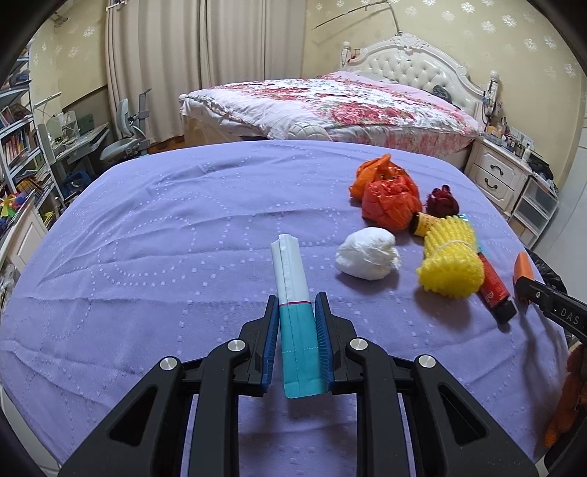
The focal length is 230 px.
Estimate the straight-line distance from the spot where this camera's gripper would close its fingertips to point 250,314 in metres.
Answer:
0.037

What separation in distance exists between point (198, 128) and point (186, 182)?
1.536 meters

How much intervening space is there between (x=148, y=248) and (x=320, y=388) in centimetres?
19.5

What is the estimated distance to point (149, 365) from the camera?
112mm

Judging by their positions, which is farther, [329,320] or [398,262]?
[398,262]

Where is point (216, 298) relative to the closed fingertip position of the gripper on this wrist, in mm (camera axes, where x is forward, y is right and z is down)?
(23, -58, 3)

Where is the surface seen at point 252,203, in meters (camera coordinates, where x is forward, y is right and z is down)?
(0.236, -0.047, -0.047)

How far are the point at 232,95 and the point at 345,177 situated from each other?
2.767 ft

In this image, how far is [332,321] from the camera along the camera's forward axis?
93 mm

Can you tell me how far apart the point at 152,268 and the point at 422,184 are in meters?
0.348

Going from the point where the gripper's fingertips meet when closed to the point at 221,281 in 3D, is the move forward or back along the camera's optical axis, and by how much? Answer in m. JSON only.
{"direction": "forward", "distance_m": 0.033}

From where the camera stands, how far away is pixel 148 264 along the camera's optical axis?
0.173m

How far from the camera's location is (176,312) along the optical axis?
0.469ft

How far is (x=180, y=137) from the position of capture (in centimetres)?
221.1

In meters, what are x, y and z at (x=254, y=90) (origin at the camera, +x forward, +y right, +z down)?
(0.931, -0.215, -0.798)

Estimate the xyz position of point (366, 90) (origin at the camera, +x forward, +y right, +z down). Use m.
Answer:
(1.290, 0.506, -1.136)

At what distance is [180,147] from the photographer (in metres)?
2.117

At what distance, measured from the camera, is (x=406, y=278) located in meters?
0.169

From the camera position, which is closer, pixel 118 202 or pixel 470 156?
pixel 118 202

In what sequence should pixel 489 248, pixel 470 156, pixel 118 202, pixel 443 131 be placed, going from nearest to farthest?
pixel 489 248, pixel 118 202, pixel 443 131, pixel 470 156

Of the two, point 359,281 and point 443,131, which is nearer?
point 359,281

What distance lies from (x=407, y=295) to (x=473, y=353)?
7.7 cm

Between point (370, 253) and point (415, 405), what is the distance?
0.107m

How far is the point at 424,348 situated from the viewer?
0.415 ft

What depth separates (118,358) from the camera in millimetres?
110

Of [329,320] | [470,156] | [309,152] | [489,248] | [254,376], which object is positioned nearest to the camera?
[254,376]

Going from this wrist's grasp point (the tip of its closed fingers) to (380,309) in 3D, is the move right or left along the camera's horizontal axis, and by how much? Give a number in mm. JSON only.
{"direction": "right", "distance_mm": 60}
